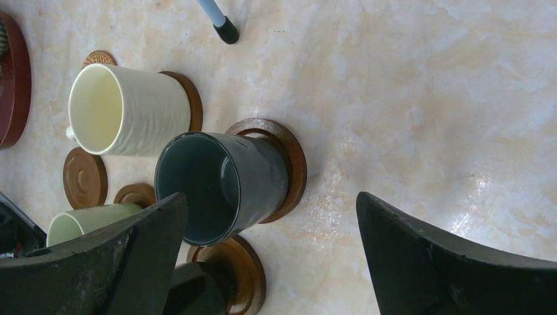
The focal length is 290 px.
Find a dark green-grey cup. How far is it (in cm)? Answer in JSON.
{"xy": [221, 175], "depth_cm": 30.0}
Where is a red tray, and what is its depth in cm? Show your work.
Location: (14, 60)
Edges: (15, 22), (15, 142)
Size in the image = 142 - 22 = 120 px
Real size ≈ 22.9 cm
Distance from the camera = focal length × real size / size in the image = 290 × 22.9 / 120 = 55.3 cm
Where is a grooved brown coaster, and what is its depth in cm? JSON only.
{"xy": [86, 180], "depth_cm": 45.2}
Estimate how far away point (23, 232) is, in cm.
56.4
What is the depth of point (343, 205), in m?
0.265
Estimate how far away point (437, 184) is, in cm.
22.7
